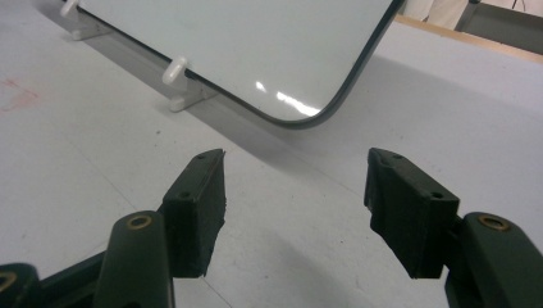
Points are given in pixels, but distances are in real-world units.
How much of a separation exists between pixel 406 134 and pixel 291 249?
132 mm

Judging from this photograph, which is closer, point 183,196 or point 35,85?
point 183,196

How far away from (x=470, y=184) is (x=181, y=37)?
224mm

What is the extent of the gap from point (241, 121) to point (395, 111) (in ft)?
0.415

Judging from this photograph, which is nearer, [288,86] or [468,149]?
[288,86]

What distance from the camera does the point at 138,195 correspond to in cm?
15.8

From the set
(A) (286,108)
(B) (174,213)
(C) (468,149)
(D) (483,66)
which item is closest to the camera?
(B) (174,213)

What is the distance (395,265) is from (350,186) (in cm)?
5.0

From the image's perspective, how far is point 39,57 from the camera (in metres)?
0.259

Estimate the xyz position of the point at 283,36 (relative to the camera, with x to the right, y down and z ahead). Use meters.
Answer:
(0.008, -0.073, 0.173)

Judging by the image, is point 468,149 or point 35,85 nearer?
point 468,149

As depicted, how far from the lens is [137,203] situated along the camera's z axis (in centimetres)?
15.5

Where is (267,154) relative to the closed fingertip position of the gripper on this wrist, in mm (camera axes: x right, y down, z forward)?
(-12, -6, 74)

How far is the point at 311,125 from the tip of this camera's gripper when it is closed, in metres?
0.054

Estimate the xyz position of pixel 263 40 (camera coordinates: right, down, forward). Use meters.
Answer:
(-0.005, -0.072, 0.178)

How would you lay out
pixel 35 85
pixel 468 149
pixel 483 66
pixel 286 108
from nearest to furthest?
1. pixel 286 108
2. pixel 468 149
3. pixel 35 85
4. pixel 483 66

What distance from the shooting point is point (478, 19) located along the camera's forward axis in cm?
132.5

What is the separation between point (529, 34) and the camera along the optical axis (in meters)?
1.274

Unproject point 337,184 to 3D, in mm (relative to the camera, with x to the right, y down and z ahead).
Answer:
(41, 19, 172)

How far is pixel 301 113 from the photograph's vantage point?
0.159 metres

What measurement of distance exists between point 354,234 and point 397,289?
0.104 feet

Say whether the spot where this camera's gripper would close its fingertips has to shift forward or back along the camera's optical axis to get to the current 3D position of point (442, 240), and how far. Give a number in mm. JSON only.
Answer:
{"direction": "back", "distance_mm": 44}

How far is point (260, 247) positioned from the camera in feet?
0.462

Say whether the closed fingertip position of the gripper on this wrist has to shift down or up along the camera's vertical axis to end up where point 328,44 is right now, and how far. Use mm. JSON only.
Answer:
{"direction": "up", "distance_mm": 69}

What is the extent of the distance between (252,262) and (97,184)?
0.338ft

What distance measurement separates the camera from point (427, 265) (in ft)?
0.232

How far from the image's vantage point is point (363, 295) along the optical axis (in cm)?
12.7
